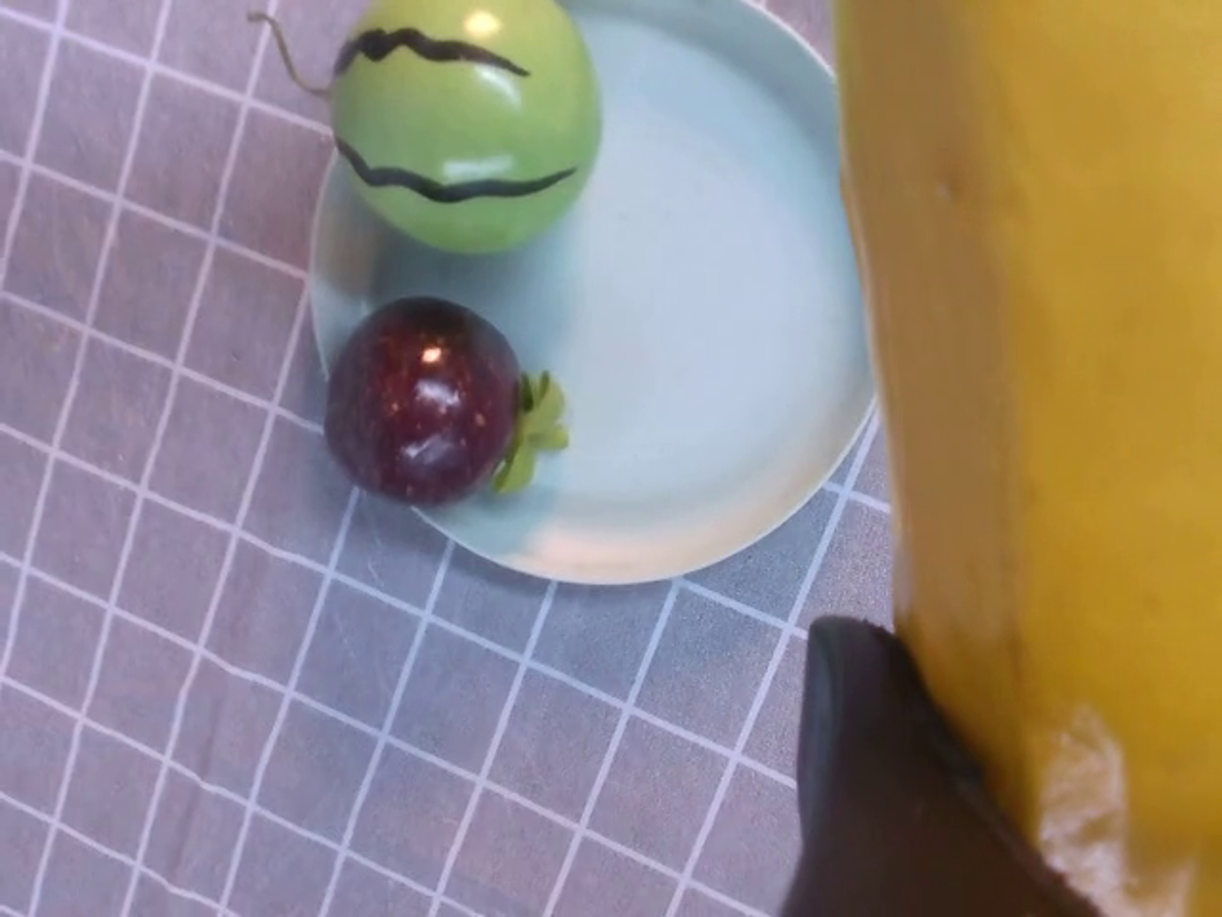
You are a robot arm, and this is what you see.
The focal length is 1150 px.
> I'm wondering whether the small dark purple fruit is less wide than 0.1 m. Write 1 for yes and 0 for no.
1
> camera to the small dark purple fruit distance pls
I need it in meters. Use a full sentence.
The depth of the small dark purple fruit is 0.329 m.
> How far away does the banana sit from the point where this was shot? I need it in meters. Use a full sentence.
The camera is separated from the banana by 0.080 m.
